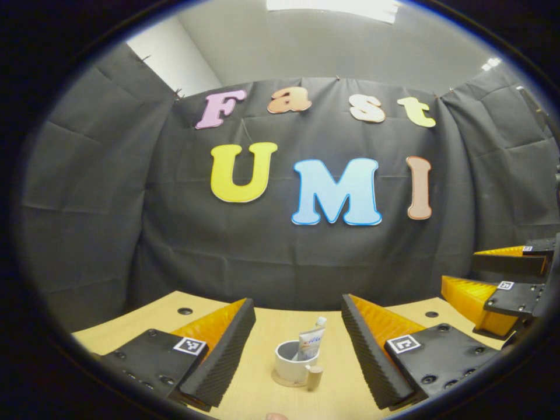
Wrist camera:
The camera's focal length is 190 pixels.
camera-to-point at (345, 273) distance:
29.6 inches
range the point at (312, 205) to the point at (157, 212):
34.5 inches
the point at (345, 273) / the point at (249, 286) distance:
17.4 inches
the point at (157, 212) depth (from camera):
36.5 inches
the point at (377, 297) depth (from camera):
27.9 inches
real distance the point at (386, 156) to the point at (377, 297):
31.0 inches
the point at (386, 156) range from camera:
30.8 inches
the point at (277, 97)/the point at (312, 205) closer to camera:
the point at (312, 205)
